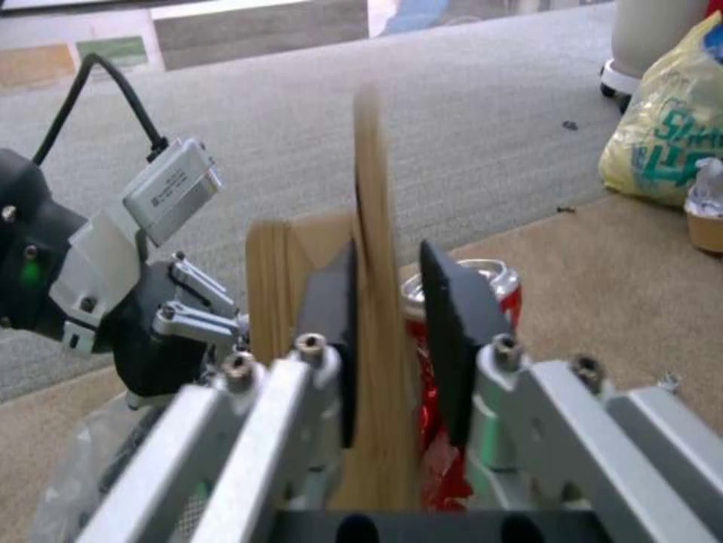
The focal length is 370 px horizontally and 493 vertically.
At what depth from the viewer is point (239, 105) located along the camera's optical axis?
5.276 ft

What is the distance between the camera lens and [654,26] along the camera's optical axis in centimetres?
118.5

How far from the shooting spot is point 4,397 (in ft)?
1.953

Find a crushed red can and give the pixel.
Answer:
[510,291]

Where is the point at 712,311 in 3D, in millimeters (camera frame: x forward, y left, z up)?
(630, -615, -52)

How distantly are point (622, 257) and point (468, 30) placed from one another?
89.72 inches

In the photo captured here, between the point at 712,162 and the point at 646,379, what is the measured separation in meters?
0.474

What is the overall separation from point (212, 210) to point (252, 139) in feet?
1.371

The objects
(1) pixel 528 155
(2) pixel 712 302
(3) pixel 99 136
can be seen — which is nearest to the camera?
(2) pixel 712 302

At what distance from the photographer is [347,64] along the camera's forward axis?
2061 mm

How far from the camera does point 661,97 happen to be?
33.03 inches

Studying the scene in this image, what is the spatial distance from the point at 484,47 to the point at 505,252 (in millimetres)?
1814

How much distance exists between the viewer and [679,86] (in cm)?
81.0

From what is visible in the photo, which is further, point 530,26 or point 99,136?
point 530,26

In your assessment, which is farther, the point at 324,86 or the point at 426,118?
the point at 324,86

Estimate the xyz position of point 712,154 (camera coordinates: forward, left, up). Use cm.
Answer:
(76.7, -75.0, 18.8)

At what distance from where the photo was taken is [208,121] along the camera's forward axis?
58.54 inches

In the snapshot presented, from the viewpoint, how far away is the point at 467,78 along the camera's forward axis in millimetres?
1768
